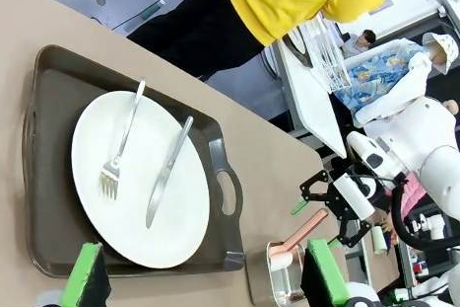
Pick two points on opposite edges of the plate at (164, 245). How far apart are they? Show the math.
Physical span ≈ 25.3 cm
Edge pixels: (98, 97), (181, 263)
Span in the image = √((181 − 98)² + (263 − 97)²) = 186 px
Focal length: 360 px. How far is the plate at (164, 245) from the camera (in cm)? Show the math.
Distance from the camera = focal length × physical span / span in the image = 360 × 25.3 / 186 = 49.0 cm
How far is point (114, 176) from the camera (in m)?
0.45
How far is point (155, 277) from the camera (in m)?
0.46
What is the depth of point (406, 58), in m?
1.88
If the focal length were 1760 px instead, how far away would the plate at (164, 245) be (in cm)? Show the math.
Distance from the camera = focal length × physical span / span in the image = 1760 × 25.3 / 186 = 239.4 cm
